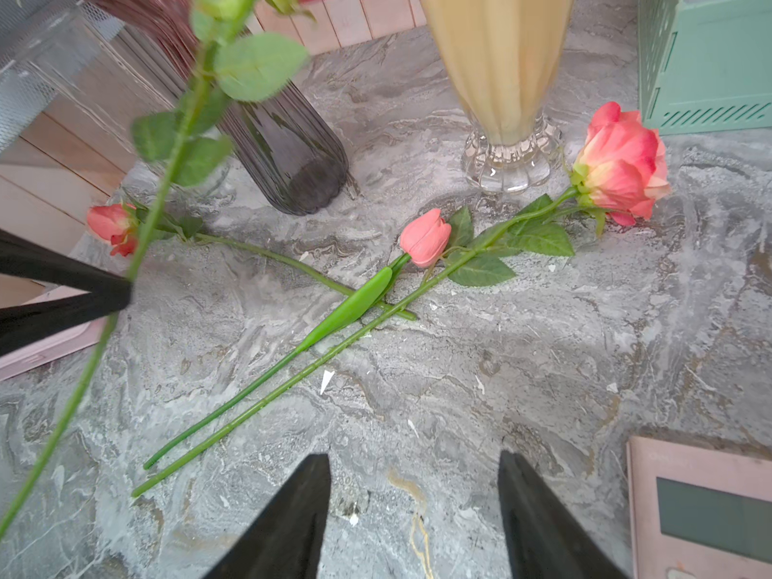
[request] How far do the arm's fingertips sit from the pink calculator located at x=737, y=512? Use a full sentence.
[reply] The separation between the fingertips and the pink calculator located at x=737, y=512 measures 16.8cm.
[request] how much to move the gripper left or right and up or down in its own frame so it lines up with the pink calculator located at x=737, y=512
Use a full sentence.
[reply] In the gripper frame, pointing the fingers straight at the pink calculator located at x=737, y=512 calls for a shift of 15.0cm right and 6.9cm down.
